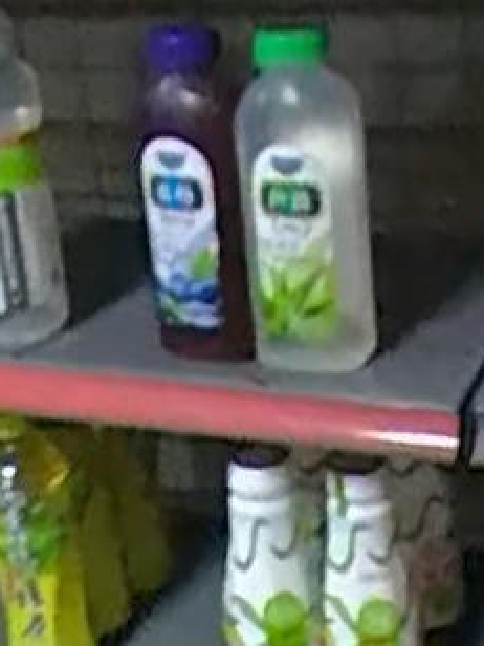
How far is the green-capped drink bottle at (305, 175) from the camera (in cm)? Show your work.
Endpoints: (292, 24), (314, 372)
Physical size ≈ 21.2 cm
Size in the image = √((314 − 292)² + (372 − 24)²) = 349 px
Focal length ≈ 1350 px
Distance = focal length × physical size ÷ size in the image = 1350 × 21.2 ÷ 349 = 82.0 cm
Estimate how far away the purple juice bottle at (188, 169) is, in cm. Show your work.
Endpoints: (173, 22), (206, 360)
Physical size ≈ 20.7 cm
Size in the image = √((206 − 173)² + (360 − 22)²) = 340 px
Distance = focal length × physical size ÷ size in the image = 1350 × 20.7 ÷ 340 = 82.2 cm
